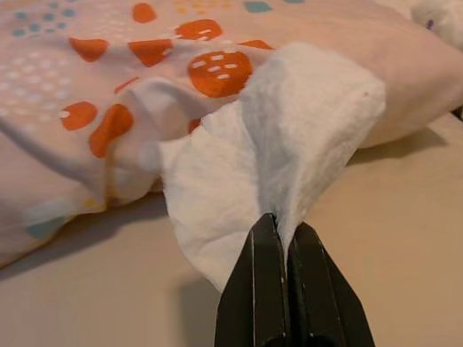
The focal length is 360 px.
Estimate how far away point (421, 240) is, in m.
0.299
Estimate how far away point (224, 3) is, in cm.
32.5
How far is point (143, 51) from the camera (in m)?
0.265
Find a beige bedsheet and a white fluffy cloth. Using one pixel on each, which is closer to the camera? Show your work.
Beige bedsheet: at (105, 312), depth ≈ 26.2 cm
White fluffy cloth: at (264, 154), depth ≈ 12.8 cm
Compare the depths: 12.8 < 26.2
Answer: white fluffy cloth
